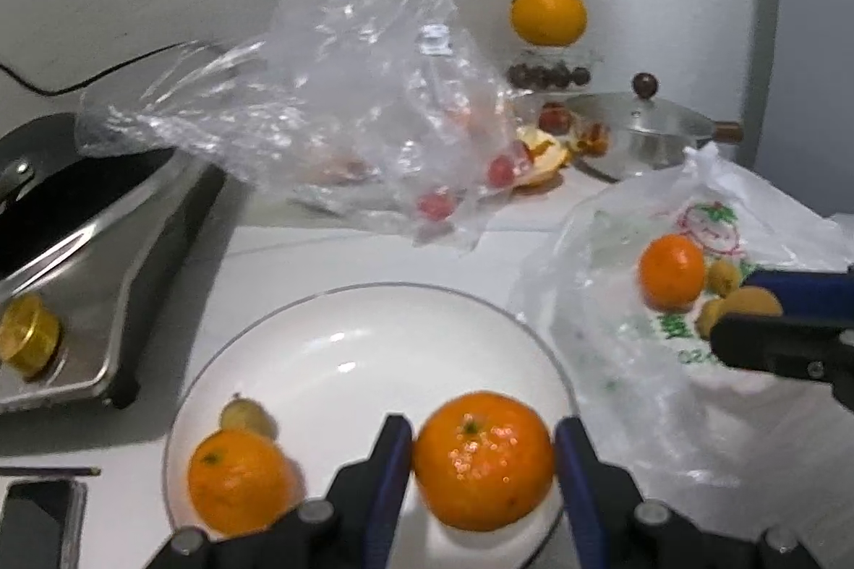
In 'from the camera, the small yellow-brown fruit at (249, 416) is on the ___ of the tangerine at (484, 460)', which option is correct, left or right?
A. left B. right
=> A
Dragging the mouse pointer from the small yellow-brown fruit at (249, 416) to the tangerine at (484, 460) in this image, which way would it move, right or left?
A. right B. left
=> A
